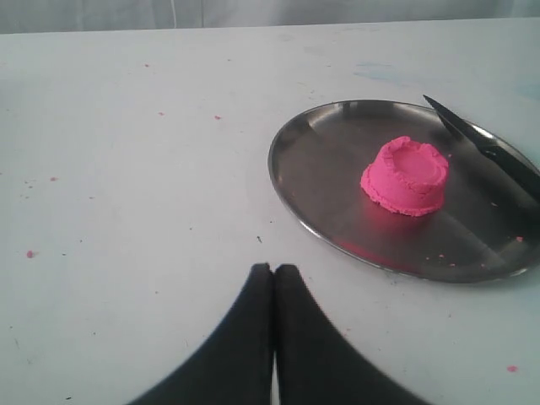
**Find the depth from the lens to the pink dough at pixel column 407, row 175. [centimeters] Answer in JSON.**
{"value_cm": 35.1}

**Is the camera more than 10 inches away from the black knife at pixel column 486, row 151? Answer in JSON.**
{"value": true}

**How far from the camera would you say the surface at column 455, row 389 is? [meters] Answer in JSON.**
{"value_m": 0.241}

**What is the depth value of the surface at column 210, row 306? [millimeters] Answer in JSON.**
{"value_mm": 274}

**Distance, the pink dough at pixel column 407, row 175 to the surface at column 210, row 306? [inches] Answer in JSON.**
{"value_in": 7.6}

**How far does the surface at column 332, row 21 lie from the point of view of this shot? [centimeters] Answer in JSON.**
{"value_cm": 81.9}

